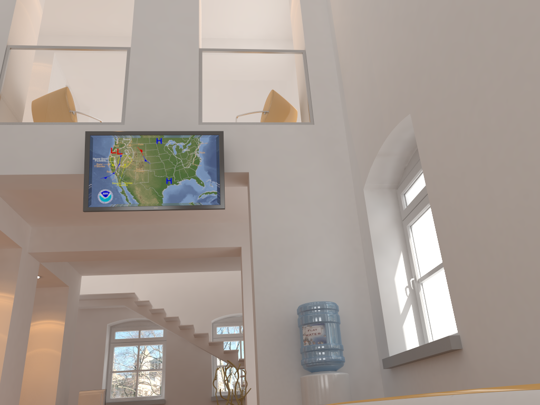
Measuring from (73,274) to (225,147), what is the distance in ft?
17.9

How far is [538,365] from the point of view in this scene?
6.99 feet

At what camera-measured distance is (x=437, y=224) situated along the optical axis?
3099 millimetres

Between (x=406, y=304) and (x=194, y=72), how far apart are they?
3.46m

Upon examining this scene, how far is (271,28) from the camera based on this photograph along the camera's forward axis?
8.50m

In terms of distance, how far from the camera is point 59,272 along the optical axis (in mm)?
8223

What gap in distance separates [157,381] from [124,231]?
6.31 m

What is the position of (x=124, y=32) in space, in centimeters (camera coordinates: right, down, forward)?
(-261, -304, 840)

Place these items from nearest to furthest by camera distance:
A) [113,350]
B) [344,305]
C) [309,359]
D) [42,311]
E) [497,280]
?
[497,280] → [309,359] → [344,305] → [42,311] → [113,350]

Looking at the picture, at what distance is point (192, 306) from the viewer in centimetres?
1068

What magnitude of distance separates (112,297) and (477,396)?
9.74 meters

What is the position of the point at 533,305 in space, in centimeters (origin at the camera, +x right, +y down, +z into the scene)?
(122, 47, 215)

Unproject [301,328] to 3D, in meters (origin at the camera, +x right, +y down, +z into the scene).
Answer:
(0.27, 1.10, 4.07)

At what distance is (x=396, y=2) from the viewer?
12.3ft

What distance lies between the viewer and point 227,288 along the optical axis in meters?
10.9

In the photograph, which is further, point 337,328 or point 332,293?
point 332,293

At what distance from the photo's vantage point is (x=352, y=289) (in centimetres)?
457

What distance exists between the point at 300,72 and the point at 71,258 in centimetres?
451

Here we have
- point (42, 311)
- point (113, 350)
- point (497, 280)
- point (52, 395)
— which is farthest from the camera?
point (113, 350)

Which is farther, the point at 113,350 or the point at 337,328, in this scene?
the point at 113,350

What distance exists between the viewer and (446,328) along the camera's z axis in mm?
4182

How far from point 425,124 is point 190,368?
8511 millimetres

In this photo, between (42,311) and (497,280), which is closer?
(497,280)
